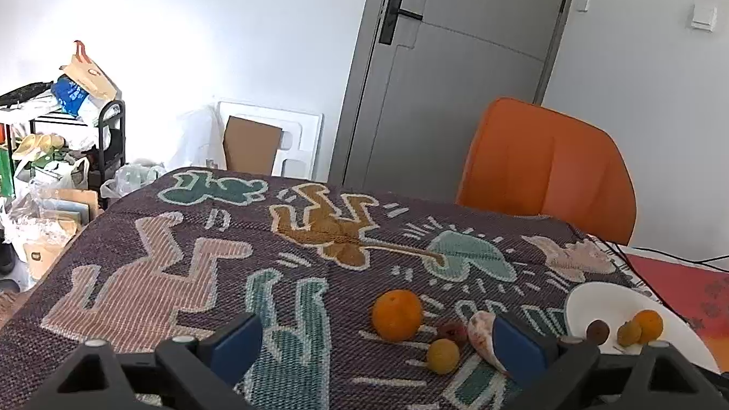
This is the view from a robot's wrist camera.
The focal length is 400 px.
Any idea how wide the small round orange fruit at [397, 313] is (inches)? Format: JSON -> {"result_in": 1.6}
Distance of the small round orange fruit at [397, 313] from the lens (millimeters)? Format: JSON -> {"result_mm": 303}
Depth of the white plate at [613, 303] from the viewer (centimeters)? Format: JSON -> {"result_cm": 39.0}
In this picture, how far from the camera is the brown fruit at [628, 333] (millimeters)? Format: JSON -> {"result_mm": 350}
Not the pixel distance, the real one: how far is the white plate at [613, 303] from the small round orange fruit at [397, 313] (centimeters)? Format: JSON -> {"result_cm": 26.3}
